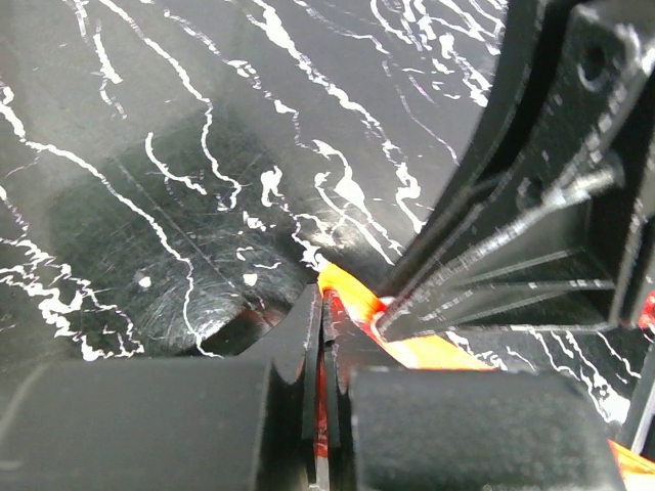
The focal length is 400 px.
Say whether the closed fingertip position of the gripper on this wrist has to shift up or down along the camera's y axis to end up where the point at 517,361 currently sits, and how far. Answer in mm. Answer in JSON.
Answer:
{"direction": "down", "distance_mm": 54}

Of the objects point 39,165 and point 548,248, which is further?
point 39,165

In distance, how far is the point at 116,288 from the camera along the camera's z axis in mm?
178

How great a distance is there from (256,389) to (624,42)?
0.290ft

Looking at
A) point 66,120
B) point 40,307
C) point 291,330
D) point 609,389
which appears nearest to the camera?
point 291,330

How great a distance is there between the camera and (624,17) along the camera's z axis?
3.00 inches

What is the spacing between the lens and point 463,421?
0.032 meters

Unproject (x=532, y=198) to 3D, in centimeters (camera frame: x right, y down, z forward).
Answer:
(5.4, -1.3, 10.5)

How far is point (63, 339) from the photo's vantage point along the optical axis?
0.166 m

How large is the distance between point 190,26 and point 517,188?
203 millimetres

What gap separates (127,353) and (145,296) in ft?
0.085

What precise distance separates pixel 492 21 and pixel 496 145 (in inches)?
10.91

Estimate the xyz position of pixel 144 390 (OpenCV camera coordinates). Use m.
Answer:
(-0.015, 0.012, 0.033)

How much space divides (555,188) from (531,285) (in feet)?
0.136

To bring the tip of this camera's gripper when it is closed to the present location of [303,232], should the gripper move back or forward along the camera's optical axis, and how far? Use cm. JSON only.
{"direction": "forward", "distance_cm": 7.0}

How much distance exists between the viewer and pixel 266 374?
40 mm

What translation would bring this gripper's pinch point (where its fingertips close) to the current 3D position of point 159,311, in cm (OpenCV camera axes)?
(-7.6, 0.9, 3.3)

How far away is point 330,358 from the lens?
0.090 metres

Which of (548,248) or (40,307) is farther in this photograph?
(40,307)

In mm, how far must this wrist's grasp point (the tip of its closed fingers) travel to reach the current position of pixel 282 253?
69

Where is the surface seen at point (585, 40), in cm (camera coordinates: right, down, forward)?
(5.3, -4.3, 8.2)

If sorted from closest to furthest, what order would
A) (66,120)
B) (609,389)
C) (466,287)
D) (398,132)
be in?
(466,287), (66,120), (398,132), (609,389)

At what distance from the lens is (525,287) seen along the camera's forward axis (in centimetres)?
12.9

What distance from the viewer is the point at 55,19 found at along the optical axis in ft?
0.636

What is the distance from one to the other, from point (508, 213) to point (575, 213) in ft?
0.066

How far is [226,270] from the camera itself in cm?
19.9

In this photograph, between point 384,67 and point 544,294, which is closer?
point 544,294
